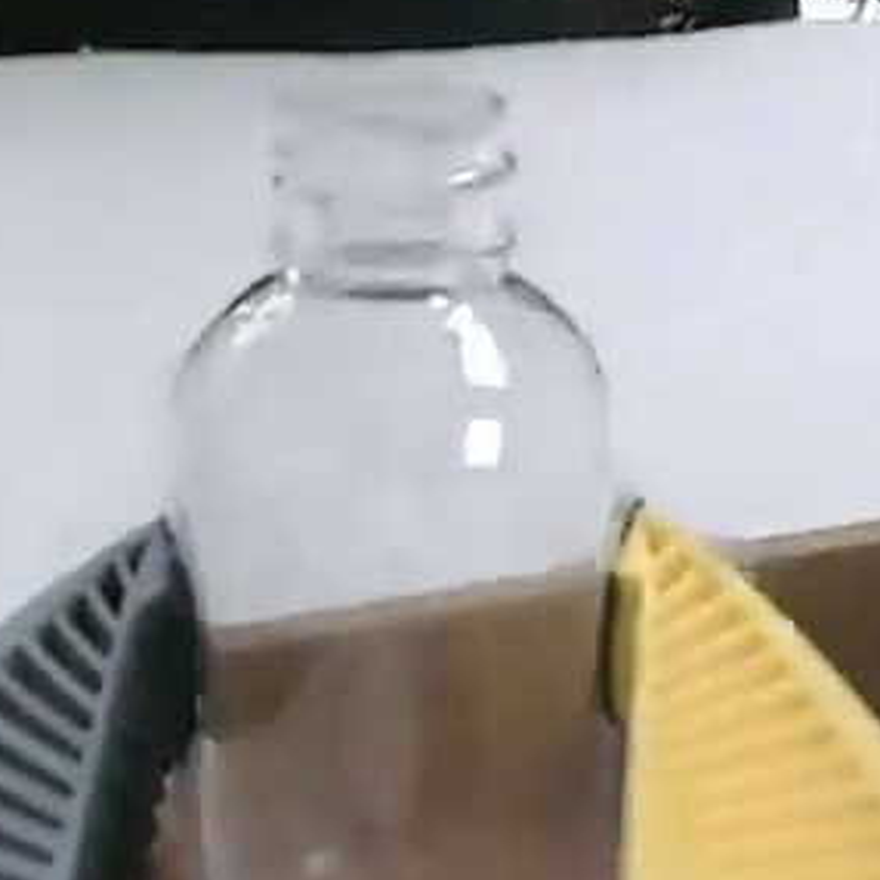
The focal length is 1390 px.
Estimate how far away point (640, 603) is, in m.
0.114
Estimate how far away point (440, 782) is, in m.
0.116
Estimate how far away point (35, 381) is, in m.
0.280
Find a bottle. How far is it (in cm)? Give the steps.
Pixel: (393, 427)
Edges: (189, 558), (605, 537)
Size in pixels = √((605 - 189)² + (558 - 537)²) = 417 px
Real size ≈ 3.5 cm
Distance = focal length · real size / size in pixels = 1390 · 3.5 / 417 = 11.7 cm
